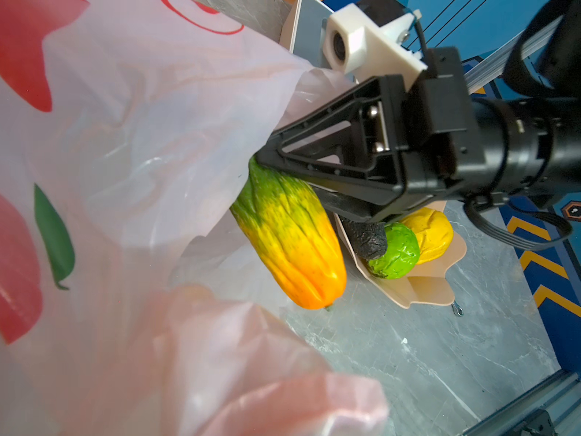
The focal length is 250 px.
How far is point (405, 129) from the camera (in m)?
0.133
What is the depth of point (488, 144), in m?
0.125
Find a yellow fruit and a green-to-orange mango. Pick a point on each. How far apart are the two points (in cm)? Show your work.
Yellow fruit: pixel (429, 223), depth ≈ 33.0 cm
Green-to-orange mango: pixel (277, 211), depth ≈ 13.5 cm
Difference across the image ≈ 20.8 cm
Depth difference = 33.0 − 13.5 = 19.5 cm
Straight-line distance = √(difference across the image² + depth difference²) = √(20.8² + 19.5²) = 28.5 cm
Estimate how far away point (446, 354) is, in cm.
38.0
